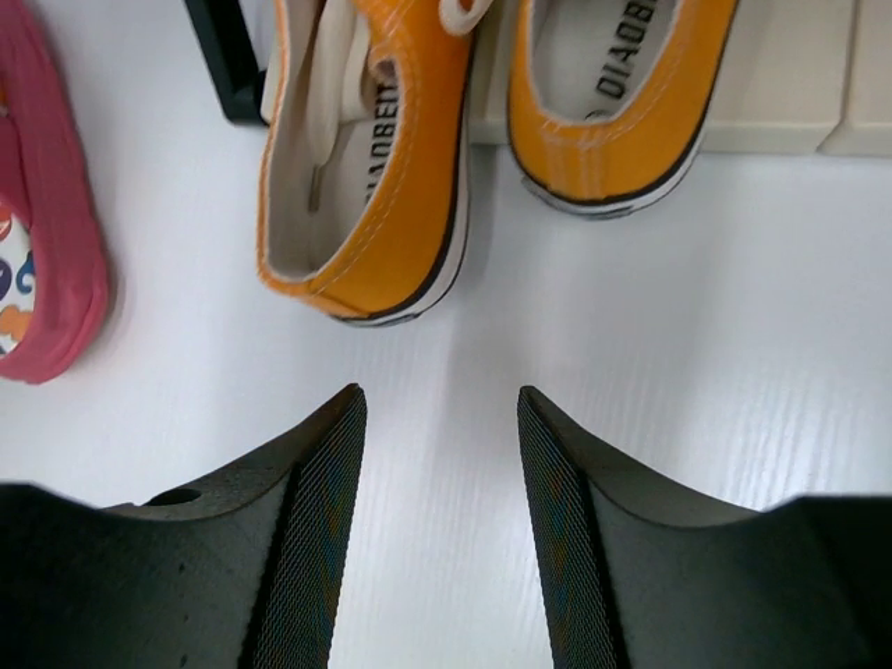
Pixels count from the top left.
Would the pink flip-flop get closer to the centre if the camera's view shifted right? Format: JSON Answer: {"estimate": "no"}
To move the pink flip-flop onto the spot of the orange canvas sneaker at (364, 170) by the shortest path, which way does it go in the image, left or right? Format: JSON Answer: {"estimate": "right"}
